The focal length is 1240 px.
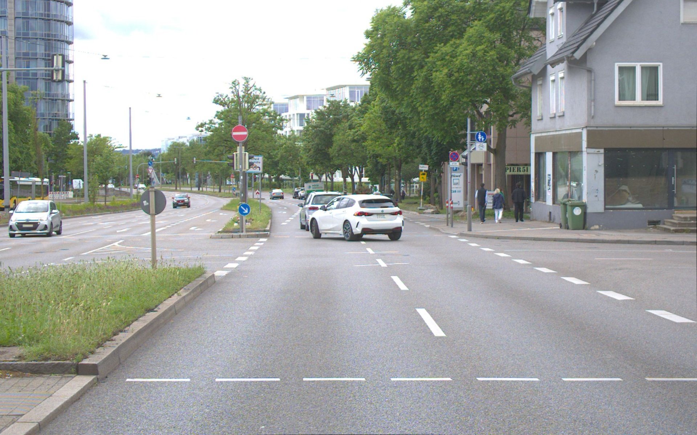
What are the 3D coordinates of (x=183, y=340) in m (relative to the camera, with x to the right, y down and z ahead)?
(-1.65, 1.29, 12.63)

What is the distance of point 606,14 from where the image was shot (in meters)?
46.2

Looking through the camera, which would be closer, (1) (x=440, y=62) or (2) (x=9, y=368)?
(2) (x=9, y=368)

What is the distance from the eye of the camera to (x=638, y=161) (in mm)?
43925

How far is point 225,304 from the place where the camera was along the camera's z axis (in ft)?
53.8

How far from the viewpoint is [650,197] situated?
44074 millimetres

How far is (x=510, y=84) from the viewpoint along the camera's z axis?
58.2 m

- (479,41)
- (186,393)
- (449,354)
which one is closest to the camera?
(186,393)

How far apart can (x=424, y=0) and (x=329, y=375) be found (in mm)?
55335

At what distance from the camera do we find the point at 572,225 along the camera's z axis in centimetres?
4470

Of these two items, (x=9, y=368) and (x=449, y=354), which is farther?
(x=449, y=354)

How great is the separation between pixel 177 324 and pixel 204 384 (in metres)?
4.15

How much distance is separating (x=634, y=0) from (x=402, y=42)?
19312 millimetres

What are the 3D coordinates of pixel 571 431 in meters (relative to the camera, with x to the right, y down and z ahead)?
(1.44, 1.39, 7.97)

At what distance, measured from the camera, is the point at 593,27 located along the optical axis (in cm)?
4689

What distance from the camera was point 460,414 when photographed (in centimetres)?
871

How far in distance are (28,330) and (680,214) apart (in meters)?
35.8

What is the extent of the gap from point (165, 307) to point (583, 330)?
15.6 feet

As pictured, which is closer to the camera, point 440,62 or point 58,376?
point 58,376

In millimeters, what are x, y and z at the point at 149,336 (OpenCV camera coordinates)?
(-1900, 1184, 12024)

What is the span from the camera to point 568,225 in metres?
46.2

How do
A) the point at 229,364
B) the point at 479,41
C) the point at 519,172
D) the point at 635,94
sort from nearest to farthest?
the point at 229,364
the point at 635,94
the point at 479,41
the point at 519,172

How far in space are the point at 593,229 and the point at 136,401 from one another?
3587cm
